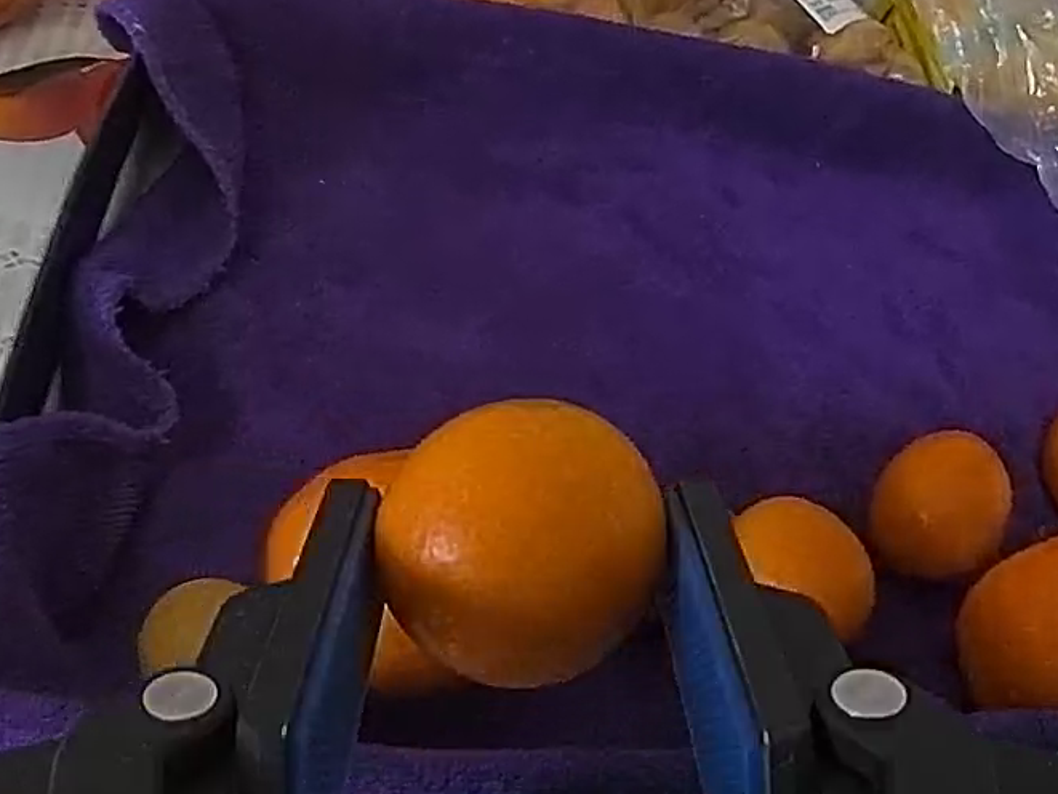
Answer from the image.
**Compare the purple towel near (416, 205) with the large orange near (522, 537): which one is closer to the camera?**
large orange

**Before the grasp: does the large orange near (522, 537) fit within a 2 cm grip aperture?**
No

